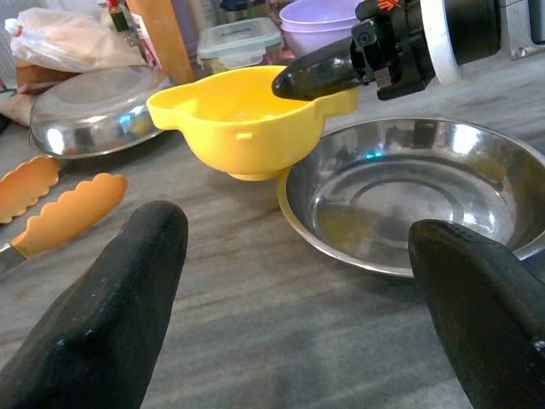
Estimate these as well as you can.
1. Estimate depth: the spot at pixel (306,252). Reply in plain English.
The camera is 216 millimeters from the spot at pixel (306,252).
2. what depth is the spot at pixel (96,112) at
Reply in plain English.
Its depth is about 336 millimeters.
3. Which is closest to the camera between the spot at pixel (514,171) and the spot at pixel (159,62)? Reply in plain English.
The spot at pixel (514,171) sits closer.
4. Please tell me the depth of the spot at pixel (222,148) as seen from the camera. Reply in plain English.
Its depth is about 214 millimeters.
